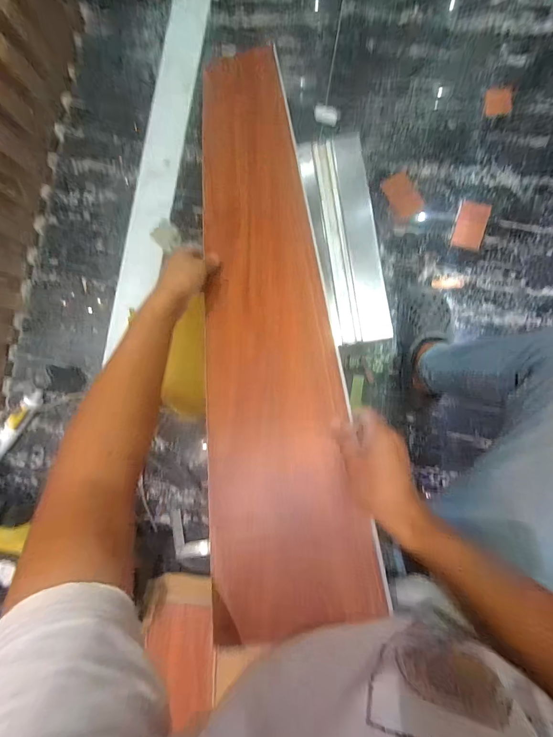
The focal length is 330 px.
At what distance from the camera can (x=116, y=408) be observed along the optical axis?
0.333m

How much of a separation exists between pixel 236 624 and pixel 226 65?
1.048 m

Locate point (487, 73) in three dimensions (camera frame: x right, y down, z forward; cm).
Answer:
(52.5, -73.2, 81.3)

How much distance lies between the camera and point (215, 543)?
36.8 centimetres

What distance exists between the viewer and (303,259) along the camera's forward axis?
50.5 cm

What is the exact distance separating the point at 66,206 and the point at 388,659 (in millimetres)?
1159

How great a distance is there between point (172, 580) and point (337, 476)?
674mm

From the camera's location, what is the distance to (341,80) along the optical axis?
2.823 feet

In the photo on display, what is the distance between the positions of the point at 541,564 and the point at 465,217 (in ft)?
2.453

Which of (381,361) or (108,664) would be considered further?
(381,361)

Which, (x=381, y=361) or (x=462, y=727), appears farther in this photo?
(x=381, y=361)

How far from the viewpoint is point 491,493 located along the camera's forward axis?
407 millimetres

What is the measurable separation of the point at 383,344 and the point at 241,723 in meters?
0.738

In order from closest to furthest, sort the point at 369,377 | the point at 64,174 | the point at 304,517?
the point at 304,517 → the point at 369,377 → the point at 64,174

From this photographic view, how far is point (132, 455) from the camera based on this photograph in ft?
1.070

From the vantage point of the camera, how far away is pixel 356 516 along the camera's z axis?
35.5cm

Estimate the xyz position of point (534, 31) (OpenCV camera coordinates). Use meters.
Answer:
(0.628, -0.822, 0.799)

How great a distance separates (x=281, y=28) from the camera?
875 mm

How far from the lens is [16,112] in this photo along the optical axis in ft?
2.702

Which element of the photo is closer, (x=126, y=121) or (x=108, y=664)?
(x=108, y=664)

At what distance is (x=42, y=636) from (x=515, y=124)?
121.4 cm

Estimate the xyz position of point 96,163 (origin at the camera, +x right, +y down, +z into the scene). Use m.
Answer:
(-0.500, -0.567, 0.908)

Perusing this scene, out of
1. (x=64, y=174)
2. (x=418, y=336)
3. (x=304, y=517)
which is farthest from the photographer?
(x=64, y=174)
